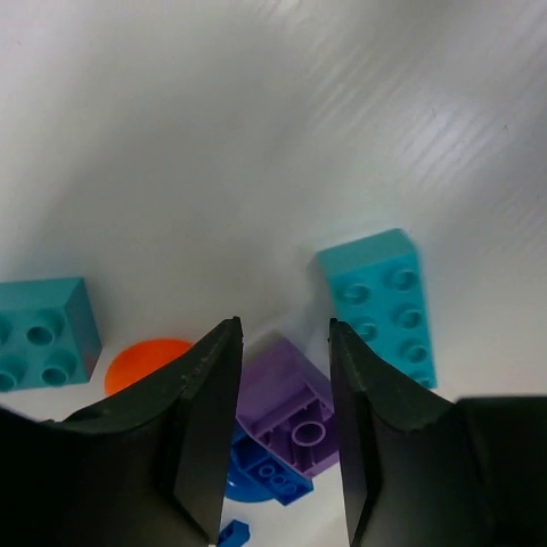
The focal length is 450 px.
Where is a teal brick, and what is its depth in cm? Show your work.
Pixel: (32, 335)
Opposite edges: (24, 282), (34, 386)
Size in pixels = sqrt((34 - 24)^2 + (386 - 282)^2) = 104 px
Real size: about 3.4 cm
Depth = focal length * real size / size in pixels = 450 * 3.4 / 104 = 14.7 cm
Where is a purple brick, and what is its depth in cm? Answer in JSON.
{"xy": [285, 413], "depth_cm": 16.3}
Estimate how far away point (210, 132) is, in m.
0.135
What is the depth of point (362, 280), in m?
0.143
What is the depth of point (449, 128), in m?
0.145
